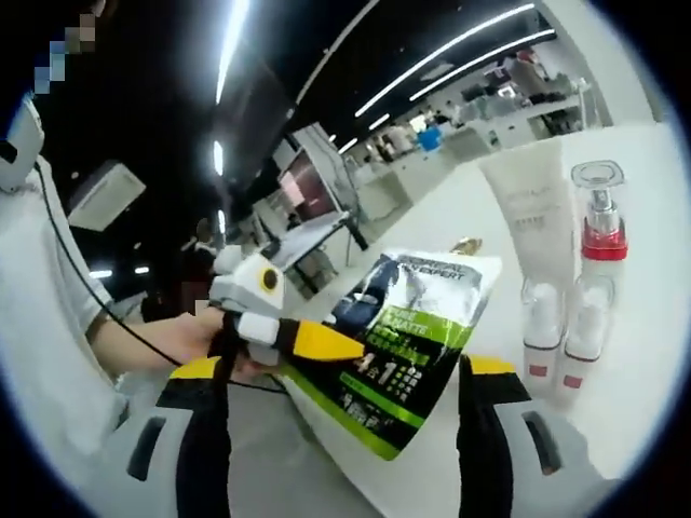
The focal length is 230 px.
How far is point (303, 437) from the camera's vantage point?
0.231 meters

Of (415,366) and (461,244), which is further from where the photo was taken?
(461,244)

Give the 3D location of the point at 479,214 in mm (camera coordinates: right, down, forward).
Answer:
(327, -109, 465)

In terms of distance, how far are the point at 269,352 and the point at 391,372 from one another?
0.325ft

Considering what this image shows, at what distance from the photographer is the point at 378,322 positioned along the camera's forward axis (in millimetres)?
155

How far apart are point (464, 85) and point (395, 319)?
5350 mm

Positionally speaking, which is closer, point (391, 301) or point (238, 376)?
point (391, 301)

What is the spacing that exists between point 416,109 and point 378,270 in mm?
5380

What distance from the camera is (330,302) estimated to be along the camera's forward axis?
0.547m

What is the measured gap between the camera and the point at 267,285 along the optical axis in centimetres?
23.8

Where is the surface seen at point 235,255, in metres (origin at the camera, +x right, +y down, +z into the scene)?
(-0.121, -0.005, 0.243)

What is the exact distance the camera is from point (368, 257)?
2.170 ft

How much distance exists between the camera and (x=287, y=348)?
0.512ft

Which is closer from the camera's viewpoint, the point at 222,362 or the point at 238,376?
the point at 222,362

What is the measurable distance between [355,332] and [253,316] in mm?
82

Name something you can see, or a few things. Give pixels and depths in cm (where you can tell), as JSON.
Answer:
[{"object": "white tube", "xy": [531, 205], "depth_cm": 10.4}, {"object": "red collar", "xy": [605, 251]}]

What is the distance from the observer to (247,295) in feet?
0.707

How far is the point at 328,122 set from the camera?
437.7cm
